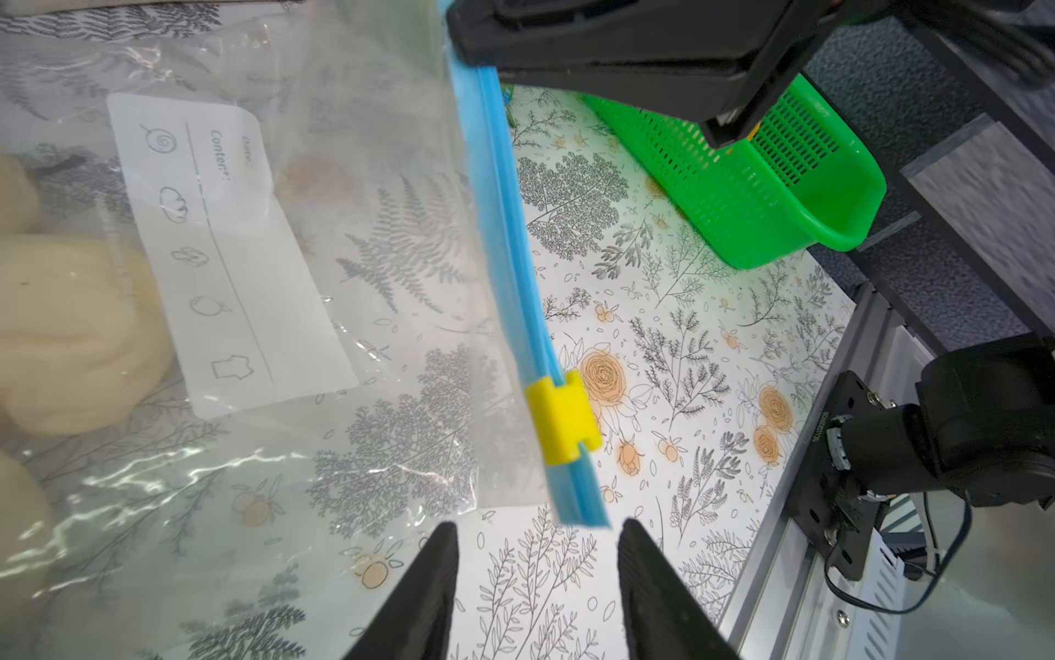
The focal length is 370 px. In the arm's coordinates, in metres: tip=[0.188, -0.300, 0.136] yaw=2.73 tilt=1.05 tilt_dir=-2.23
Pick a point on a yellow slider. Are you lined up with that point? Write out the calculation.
Yellow slider: pixel (562, 417)
Going straight down, the gripper lands at: (441, 549)
Error right in the picture ≈ -0.001 m
Error up in the picture ≈ 0.023 m
Picture right, in the arm's axes = (cos(yaw), sin(yaw)) = (cos(2.73), sin(2.73)) = (-0.916, 0.400)
Picture up, in the arm's axes = (-sin(yaw), cos(yaw)) = (-0.400, -0.916)
Move = error right · picture right + error up · picture up = -0.001 · (-0.916, 0.400) + 0.023 · (-0.400, -0.916) = (-0.008, -0.021) m
Target = tip + move = (0.188, -0.300) + (-0.008, -0.021) = (0.180, -0.321) m
Length of the move = √((-0.008)² + (-0.021)²) = 0.022 m
Lined up (within 0.02 m)? 0.022 ≥ 0.02, so no
